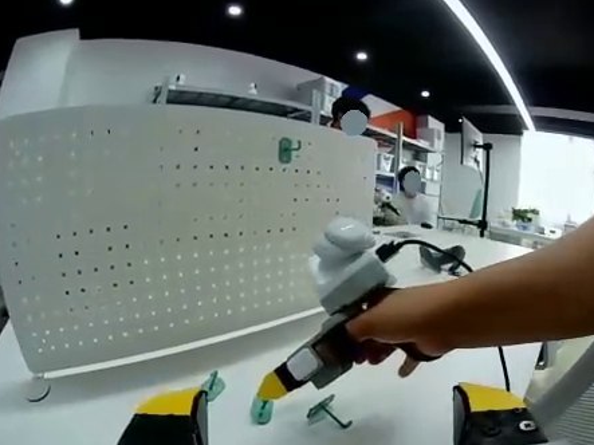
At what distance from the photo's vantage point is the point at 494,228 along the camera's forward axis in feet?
8.64

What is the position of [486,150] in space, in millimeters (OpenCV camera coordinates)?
(1445, -614, 1815)

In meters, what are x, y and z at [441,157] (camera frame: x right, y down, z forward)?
(2.599, -1.265, 4.630)

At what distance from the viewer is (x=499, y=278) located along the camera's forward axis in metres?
0.16

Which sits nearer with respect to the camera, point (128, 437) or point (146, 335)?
point (128, 437)

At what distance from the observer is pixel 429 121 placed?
4545 millimetres

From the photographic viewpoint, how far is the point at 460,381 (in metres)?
0.31

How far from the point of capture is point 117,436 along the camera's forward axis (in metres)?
0.20

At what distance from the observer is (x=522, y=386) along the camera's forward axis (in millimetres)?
267

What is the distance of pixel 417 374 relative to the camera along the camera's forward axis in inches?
13.49

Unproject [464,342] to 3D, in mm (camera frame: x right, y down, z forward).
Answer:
(128, 90, 175)

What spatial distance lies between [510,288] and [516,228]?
3637mm

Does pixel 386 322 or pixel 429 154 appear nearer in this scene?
pixel 386 322

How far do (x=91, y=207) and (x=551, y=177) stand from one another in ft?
20.22

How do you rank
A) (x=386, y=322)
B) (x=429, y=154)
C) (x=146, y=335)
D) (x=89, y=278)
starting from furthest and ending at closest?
(x=429, y=154) > (x=146, y=335) > (x=89, y=278) > (x=386, y=322)

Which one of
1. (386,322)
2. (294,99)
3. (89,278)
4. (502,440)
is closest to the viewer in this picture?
(502,440)

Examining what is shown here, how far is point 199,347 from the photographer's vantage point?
41.1 cm

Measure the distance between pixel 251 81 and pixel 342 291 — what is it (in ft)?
10.53

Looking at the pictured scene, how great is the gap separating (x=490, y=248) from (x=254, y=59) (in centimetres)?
302.4

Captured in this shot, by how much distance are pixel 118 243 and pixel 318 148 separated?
0.37 m

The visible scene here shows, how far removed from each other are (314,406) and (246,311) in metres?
0.23

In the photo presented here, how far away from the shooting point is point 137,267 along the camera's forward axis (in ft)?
1.15
